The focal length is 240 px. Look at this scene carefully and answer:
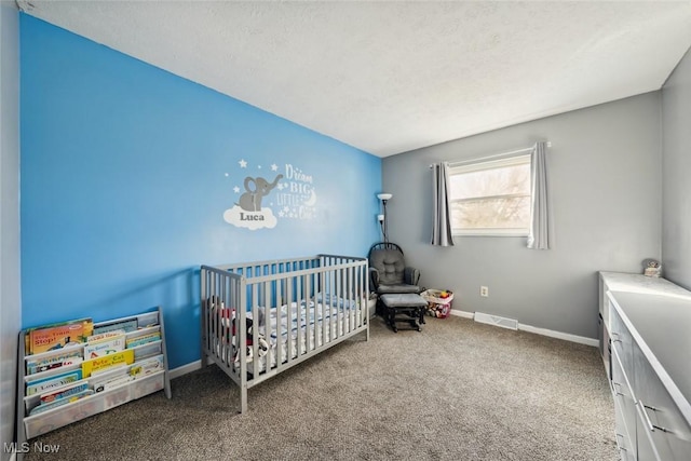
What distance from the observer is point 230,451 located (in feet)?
4.16

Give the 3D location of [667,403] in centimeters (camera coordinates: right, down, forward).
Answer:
(83, 44, 63)

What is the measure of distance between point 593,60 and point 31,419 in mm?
4084

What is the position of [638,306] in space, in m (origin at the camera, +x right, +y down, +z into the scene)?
(1.49, 0.38, 1.25)

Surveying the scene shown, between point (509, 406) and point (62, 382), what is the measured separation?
2.68 m

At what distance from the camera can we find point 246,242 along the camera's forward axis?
92.1 inches

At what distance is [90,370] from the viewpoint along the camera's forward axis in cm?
145

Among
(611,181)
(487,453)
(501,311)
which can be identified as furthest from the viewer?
(501,311)

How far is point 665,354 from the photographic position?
757 millimetres

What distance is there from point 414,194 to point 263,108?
7.64 feet

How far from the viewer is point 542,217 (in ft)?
8.48

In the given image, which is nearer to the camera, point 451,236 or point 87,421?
point 87,421

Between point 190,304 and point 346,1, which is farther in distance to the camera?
point 190,304

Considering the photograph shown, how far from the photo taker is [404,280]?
11.5ft

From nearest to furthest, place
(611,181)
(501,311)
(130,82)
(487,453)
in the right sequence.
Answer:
(487,453), (130,82), (611,181), (501,311)

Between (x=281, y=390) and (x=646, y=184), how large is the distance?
3502mm

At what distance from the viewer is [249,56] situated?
171 cm

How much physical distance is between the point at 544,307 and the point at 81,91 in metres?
4.36

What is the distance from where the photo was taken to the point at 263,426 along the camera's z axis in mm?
1430

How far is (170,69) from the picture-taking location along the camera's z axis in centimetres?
187

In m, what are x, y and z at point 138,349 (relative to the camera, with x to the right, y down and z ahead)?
(-1.38, 0.79, 1.64)

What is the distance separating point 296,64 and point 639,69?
102 inches
